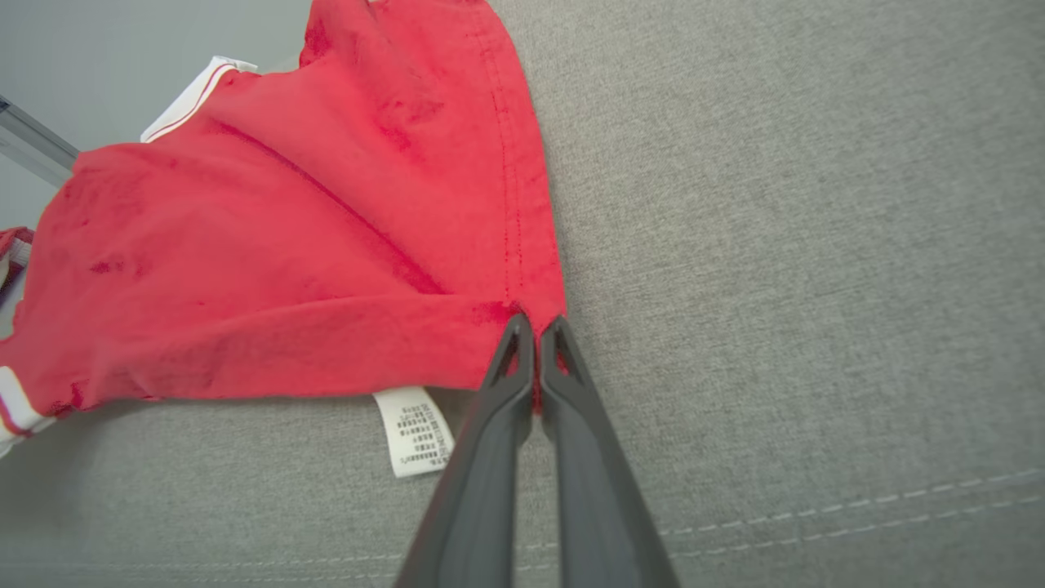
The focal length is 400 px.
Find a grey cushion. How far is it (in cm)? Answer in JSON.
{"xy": [796, 141], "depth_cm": 13.3}
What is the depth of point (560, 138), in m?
0.170
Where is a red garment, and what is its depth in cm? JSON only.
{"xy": [299, 251], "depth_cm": 18.4}
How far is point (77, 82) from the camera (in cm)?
75.7
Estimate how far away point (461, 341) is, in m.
0.133
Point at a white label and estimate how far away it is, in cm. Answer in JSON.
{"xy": [419, 435], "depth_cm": 13.5}
